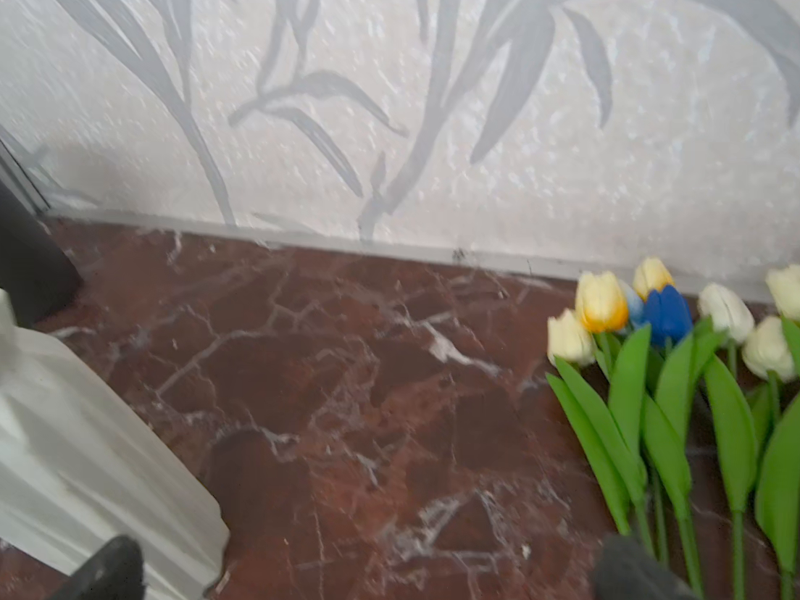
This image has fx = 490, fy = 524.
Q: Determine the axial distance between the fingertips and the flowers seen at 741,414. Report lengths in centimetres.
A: 18.9 cm
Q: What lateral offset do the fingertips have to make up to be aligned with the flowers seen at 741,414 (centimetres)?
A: right 25.6 cm
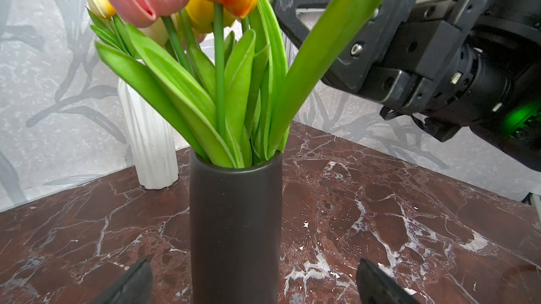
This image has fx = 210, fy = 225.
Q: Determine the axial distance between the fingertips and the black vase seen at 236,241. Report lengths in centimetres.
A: 4.4 cm
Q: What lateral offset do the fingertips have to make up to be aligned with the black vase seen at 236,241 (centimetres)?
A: left 1.1 cm
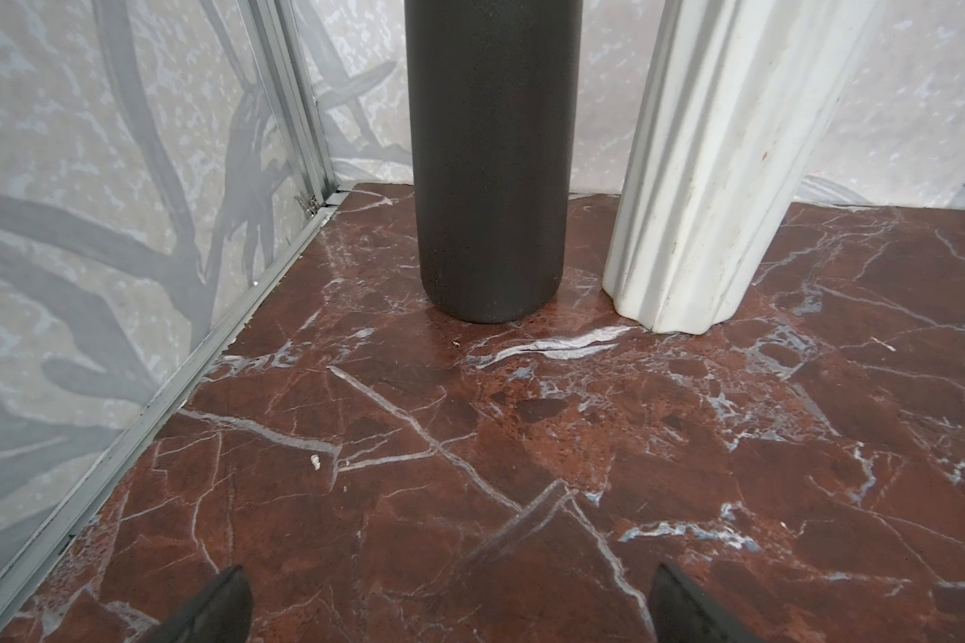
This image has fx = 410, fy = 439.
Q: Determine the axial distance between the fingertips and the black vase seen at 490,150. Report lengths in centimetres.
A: 15.5 cm
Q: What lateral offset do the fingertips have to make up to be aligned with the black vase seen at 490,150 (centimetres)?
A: right 2.2 cm
